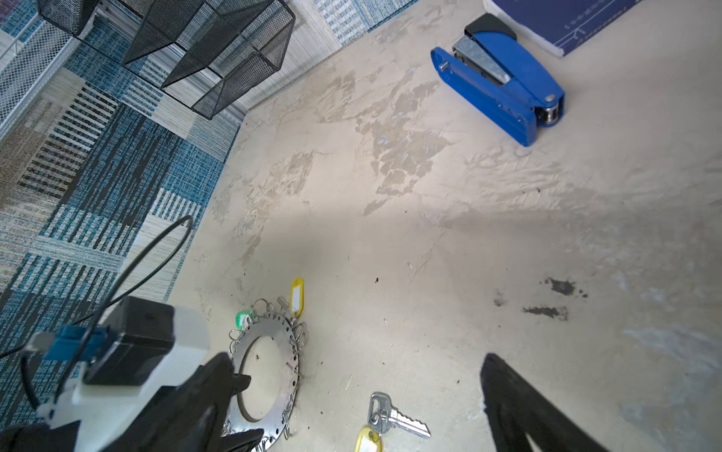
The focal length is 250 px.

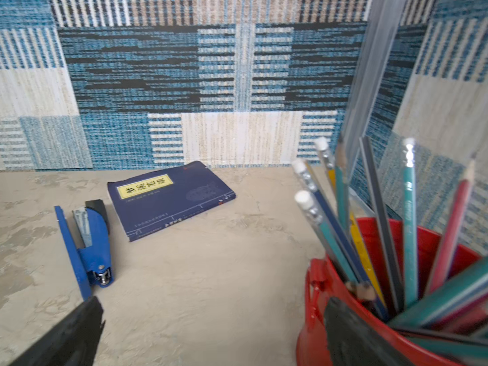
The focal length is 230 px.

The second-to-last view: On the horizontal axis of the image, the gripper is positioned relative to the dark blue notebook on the left.
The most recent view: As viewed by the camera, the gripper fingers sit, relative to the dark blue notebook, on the right.
